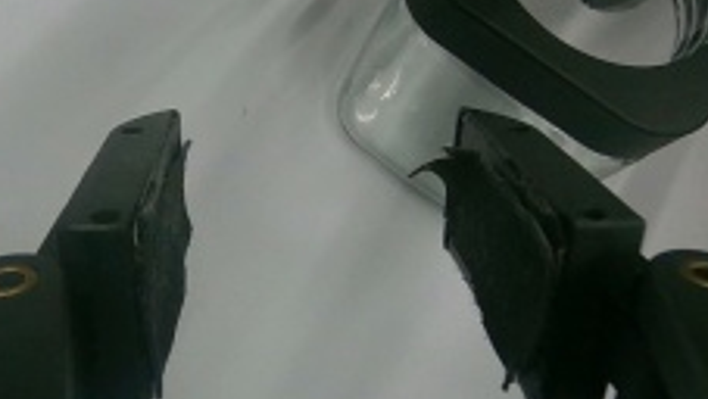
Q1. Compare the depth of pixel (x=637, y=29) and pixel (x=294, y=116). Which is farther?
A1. Pixel (x=637, y=29)

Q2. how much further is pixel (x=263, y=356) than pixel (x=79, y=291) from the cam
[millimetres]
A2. 115 mm

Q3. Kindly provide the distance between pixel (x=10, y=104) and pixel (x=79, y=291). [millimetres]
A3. 141 mm

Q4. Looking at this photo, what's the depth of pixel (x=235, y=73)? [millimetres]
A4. 217 mm

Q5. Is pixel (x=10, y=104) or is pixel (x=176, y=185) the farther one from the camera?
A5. Pixel (x=10, y=104)

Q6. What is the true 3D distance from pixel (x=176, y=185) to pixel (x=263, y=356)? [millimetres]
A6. 106 mm

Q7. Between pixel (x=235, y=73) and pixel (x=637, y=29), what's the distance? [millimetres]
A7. 160 mm

